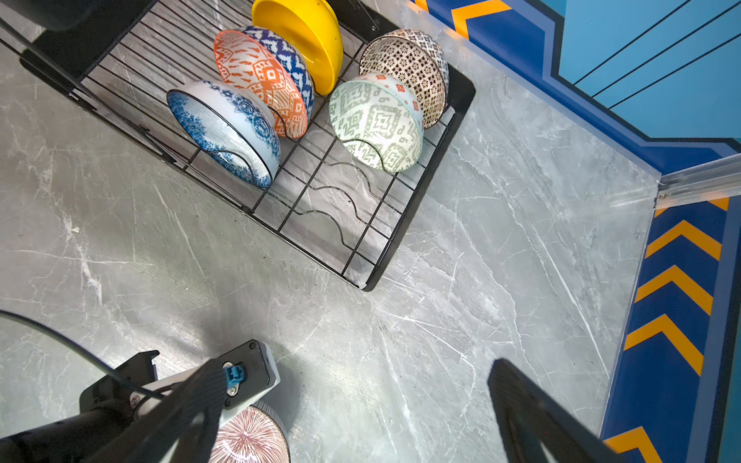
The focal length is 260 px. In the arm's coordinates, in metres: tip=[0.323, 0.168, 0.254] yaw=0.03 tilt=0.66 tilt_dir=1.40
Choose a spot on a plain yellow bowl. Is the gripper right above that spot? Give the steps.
Plain yellow bowl: pixel (302, 20)
Where the gripper would land: (329, 302)
Offset right in the picture ≈ -0.035 m
Offset up in the picture ≈ 0.270 m
Picture right, in the arm's axes = (cos(yaw), sin(yaw)) = (cos(0.03), sin(0.03)) = (1.000, 0.030)
Picture up, in the arm's axes = (-sin(yaw), cos(yaw)) = (-0.030, 1.000)
Move = offset right · picture right + offset up · picture up = -0.035 · (1.000, 0.030) + 0.270 · (-0.030, 1.000) = (-0.043, 0.269) m
Goal = tip + move = (0.323, 0.168) + (-0.043, 0.269) = (0.280, 0.437) m
Length of the move = √((-0.043)² + 0.269²) = 0.272 m
Lined up (within 0.02 m)? 0.272 ≥ 0.02, so no
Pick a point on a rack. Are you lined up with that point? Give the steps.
Rack: pixel (338, 208)
Where the gripper would land: (329, 302)
Offset right in the picture ≈ 0.009 m
Offset up in the picture ≈ 0.114 m
Picture right, in the arm's axes = (cos(yaw), sin(yaw)) = (cos(0.03), sin(0.03)) = (1.000, 0.030)
Picture up, in the arm's axes = (-sin(yaw), cos(yaw)) = (-0.030, 1.000)
Move = offset right · picture right + offset up · picture up = 0.009 · (1.000, 0.030) + 0.114 · (-0.030, 1.000) = (0.006, 0.114) m
Goal = tip + move = (0.323, 0.168) + (0.006, 0.114) = (0.329, 0.282) m
Length of the move = √(0.006² + 0.114²) = 0.114 m
Lined up (within 0.02 m)? 0.114 ≥ 0.02, so no
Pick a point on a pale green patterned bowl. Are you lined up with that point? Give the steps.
Pale green patterned bowl: pixel (371, 119)
Where the gripper would land: (329, 302)
Offset right in the picture ≈ 0.052 m
Offset up in the picture ≈ 0.221 m
Picture right, in the arm's axes = (cos(yaw), sin(yaw)) = (cos(0.03), sin(0.03)) = (1.000, 0.030)
Picture up, in the arm's axes = (-sin(yaw), cos(yaw)) = (-0.030, 1.000)
Move = offset right · picture right + offset up · picture up = 0.052 · (1.000, 0.030) + 0.221 · (-0.030, 1.000) = (0.045, 0.223) m
Goal = tip + move = (0.323, 0.168) + (0.045, 0.223) = (0.368, 0.391) m
Length of the move = √(0.045² + 0.223²) = 0.227 m
Lined up (within 0.02 m)? 0.227 ≥ 0.02, so no
